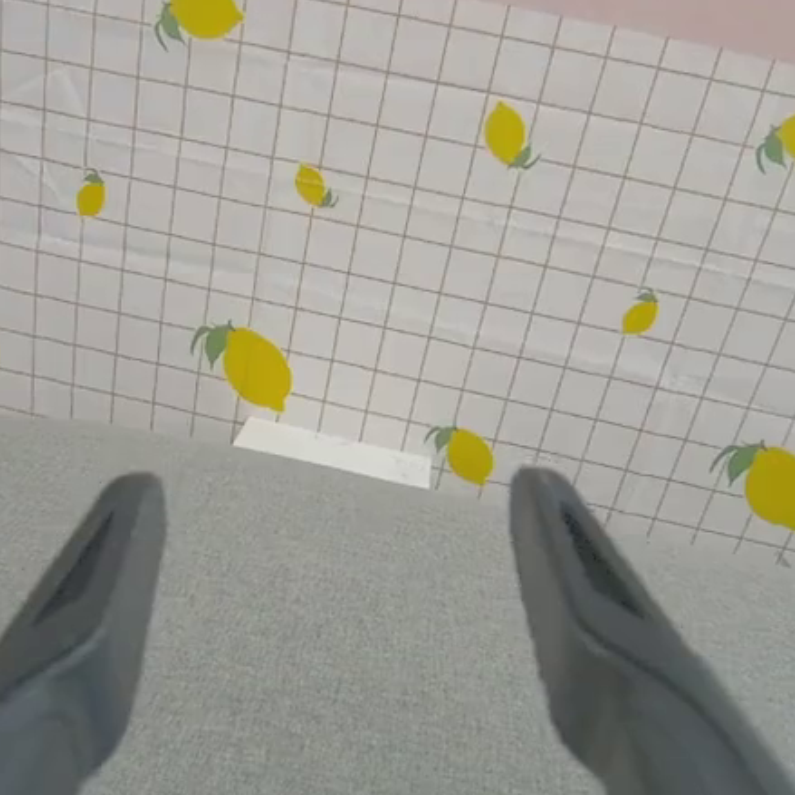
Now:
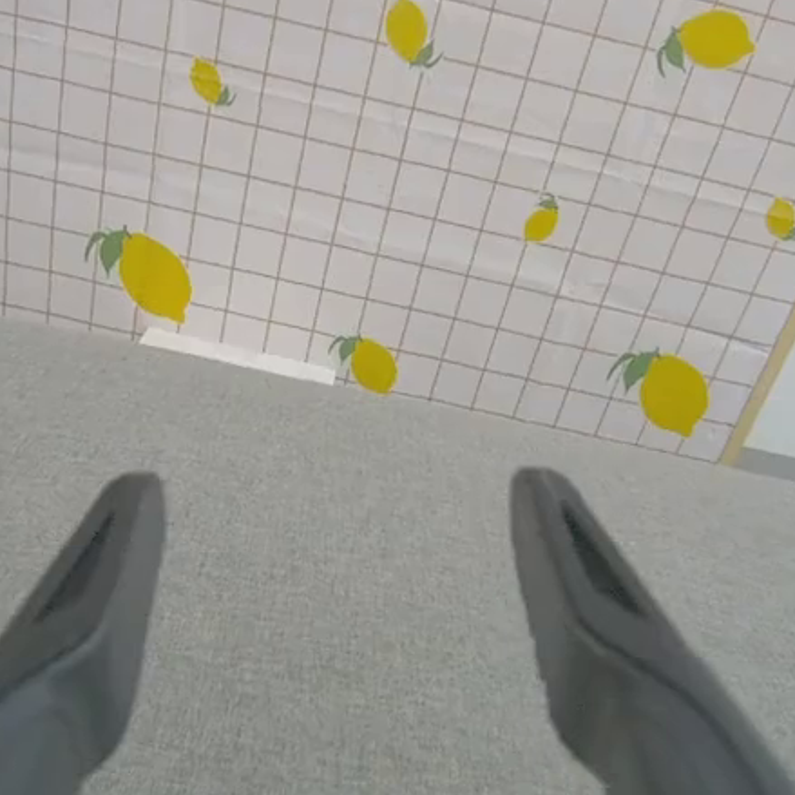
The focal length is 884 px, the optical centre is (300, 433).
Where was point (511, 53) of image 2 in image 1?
[608, 153]
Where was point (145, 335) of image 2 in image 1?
[246, 425]
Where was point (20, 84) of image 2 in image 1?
[136, 190]
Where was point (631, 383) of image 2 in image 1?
[735, 475]
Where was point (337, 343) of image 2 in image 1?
[433, 432]
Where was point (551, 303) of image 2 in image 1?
[651, 395]
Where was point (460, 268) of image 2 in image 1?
[558, 361]
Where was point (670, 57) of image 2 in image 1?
[770, 154]
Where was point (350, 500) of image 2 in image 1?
[473, 619]
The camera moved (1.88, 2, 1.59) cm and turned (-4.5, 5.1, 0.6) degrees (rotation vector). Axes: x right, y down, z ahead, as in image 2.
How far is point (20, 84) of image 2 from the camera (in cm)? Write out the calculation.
In image 1: (136, 190)
Lens distortion: small
Without the rotation = (136, 190) rotated by (4.5, -5.1, -0.6) degrees = (45, 110)
Parallax in y = 110 - 84 = 26 px
Pixels from centre = 110 - 433 = -323 px
Depth = (focal length * move down - pixels from centre * move ahead) / parallax = (884 * 2 - (-323) * 1.59) / 26 = (1768 - (-513.57)) / 26 = 2281.57 / 26 = 87.8 cm
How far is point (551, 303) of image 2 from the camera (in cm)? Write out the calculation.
In image 1: (651, 395)
Lens distortion: small
Without the rotation = (651, 395) rotated by (4.5, -5.1, -0.6) degrees = (564, 324)
Parallax in y = 324 - 303 = 21 px
Pixels from centre = 324 - 433 = -109 px
Depth = (focal length * move down - pixels from centre * move ahead) / parallax = (884 * 2 - (-109) * 1.59) / 21 = (1768 - (-173.31)) / 21 = 1941.31 / 21 = 92.4 cm
